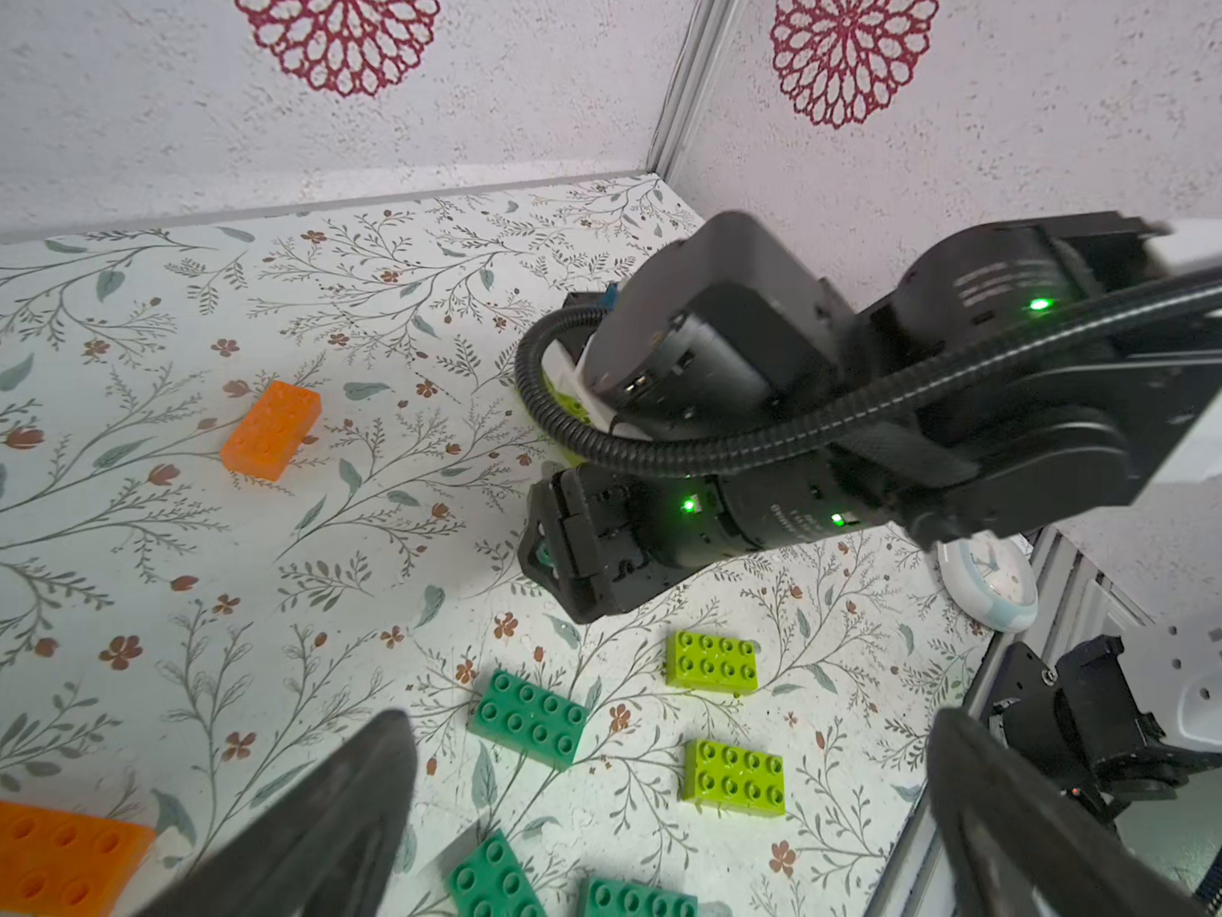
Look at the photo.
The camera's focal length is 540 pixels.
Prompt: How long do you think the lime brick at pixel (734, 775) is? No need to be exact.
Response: That's around 7cm.

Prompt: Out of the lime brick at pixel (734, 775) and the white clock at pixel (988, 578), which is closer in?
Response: the lime brick

